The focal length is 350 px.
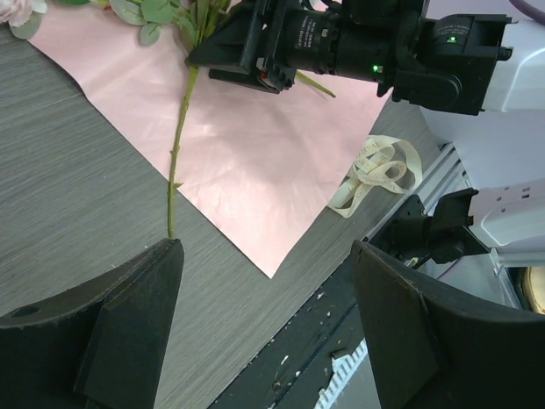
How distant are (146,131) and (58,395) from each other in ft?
1.071

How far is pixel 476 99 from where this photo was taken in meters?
0.284

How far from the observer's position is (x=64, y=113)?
12.52 inches

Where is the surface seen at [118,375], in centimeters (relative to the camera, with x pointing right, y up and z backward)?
(-3.9, -4.3, -8.7)

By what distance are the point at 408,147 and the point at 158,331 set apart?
568mm

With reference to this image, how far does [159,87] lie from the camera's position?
1.227ft

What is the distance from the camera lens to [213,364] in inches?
14.18

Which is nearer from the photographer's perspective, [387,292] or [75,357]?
[75,357]

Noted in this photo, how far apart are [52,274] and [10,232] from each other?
47mm

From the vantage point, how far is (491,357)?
55 mm

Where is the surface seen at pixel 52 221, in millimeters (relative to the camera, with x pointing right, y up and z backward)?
(-192, -15, -298)

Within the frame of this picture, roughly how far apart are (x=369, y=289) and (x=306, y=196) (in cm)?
35.1

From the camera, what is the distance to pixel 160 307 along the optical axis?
0.118m

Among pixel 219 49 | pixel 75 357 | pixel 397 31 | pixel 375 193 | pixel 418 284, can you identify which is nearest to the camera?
pixel 75 357

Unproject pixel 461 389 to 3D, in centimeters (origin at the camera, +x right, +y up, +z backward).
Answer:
(3.7, -3.6, -6.6)

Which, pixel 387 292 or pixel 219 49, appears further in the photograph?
pixel 219 49

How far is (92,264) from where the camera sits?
0.311 metres

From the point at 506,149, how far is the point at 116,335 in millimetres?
799

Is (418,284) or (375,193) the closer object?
(418,284)

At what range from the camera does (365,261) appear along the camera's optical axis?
0.127m

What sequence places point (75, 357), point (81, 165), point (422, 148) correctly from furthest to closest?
point (422, 148) → point (81, 165) → point (75, 357)

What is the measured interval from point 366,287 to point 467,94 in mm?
238

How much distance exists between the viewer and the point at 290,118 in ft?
1.569
